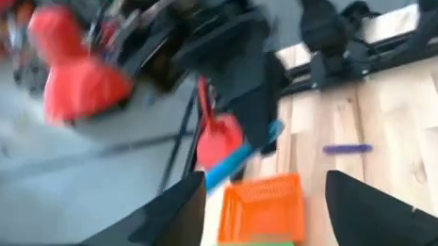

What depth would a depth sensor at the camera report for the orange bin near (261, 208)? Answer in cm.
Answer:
57.2
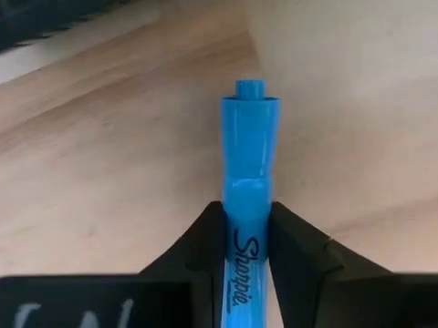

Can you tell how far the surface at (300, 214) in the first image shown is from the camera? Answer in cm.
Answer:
46.2
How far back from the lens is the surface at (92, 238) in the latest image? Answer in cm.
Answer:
12.5
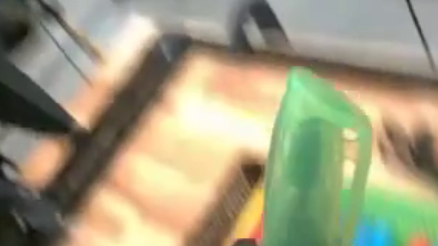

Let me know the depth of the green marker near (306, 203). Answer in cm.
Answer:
8.3
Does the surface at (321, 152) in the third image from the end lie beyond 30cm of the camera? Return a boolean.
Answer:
true
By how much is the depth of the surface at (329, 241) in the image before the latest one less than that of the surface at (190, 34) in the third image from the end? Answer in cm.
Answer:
13.5
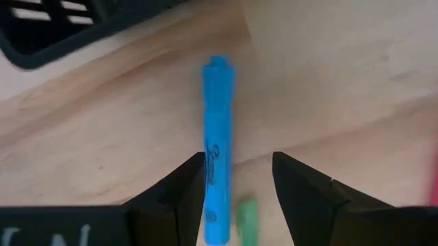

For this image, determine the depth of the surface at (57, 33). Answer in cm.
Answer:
9.6
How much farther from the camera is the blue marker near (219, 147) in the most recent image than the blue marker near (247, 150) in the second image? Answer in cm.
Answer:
3.9
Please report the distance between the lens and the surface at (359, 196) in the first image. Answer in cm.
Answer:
8.0
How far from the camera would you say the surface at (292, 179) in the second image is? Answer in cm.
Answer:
11.7
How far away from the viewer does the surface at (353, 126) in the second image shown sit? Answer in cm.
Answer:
11.0
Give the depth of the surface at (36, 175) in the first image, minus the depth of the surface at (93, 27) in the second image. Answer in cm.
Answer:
328.2
